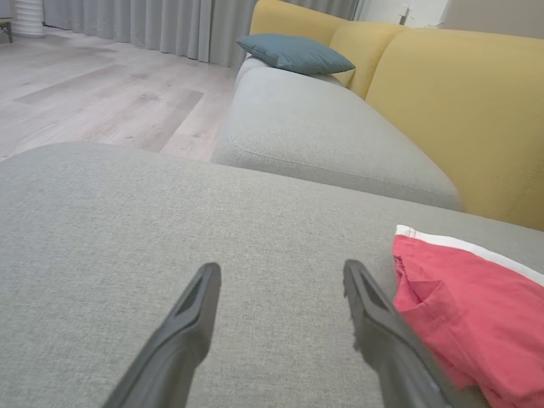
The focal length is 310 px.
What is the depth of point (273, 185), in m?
0.413
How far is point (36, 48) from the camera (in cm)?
218.1
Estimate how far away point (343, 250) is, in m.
0.307
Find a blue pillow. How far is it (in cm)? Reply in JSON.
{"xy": [296, 54], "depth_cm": 151.8}
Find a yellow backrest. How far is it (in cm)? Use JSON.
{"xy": [510, 115], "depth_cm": 65.5}
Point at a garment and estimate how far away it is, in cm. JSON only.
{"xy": [485, 314], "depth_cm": 20.5}
